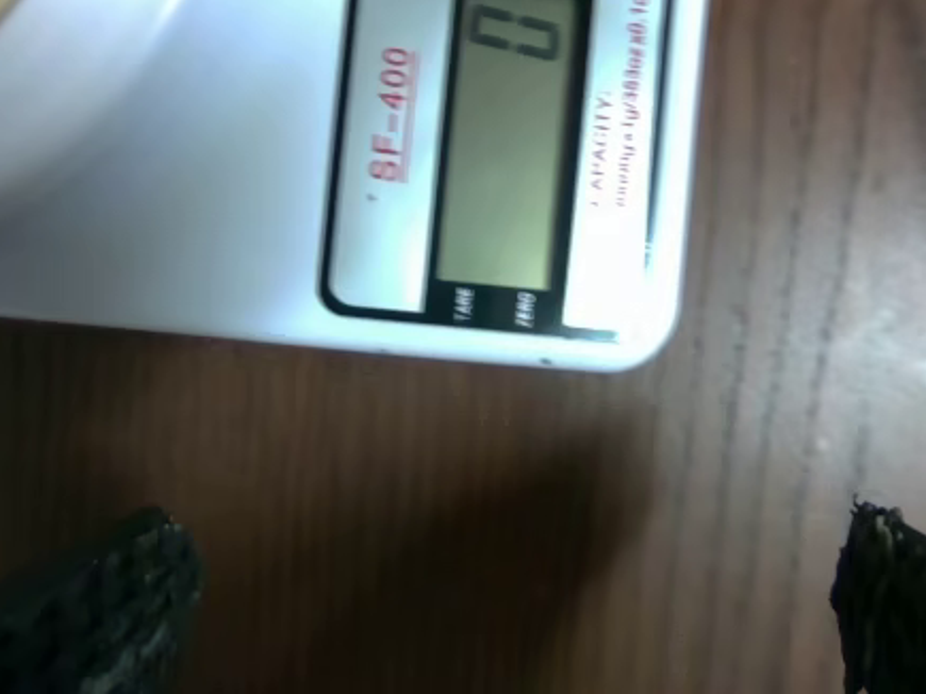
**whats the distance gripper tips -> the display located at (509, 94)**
Estimated at 3.0 inches.

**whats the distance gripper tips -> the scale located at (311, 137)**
Estimated at 2.9 inches.

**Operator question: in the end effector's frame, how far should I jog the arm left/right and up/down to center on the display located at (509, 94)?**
It's 0.1 inches to the left and 2.1 inches up.

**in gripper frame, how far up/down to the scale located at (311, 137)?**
The TCP, moving up or down in the tool frame to center on the scale located at (311, 137), needs to go 1.9 inches up.

